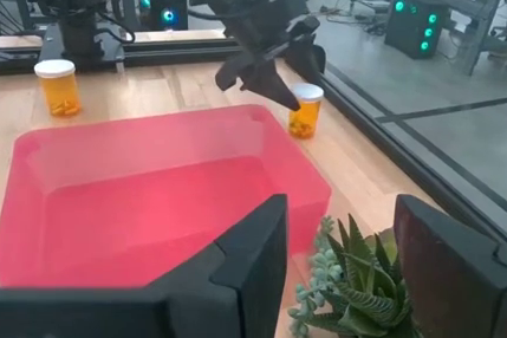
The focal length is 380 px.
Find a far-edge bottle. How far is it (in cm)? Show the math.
Location: (305, 109)
Opposite edges: (302, 139), (309, 83)
Apparent size = sqrt((309 - 302)**2 + (139 - 83)**2) = 56 px
Physical size ~ 7.9 cm
Distance from the camera = focal length * physical size / apparent size = 380 * 7.9 / 56 = 53.6 cm
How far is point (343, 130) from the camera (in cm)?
57.1
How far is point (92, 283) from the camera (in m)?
0.276
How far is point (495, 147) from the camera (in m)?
2.552
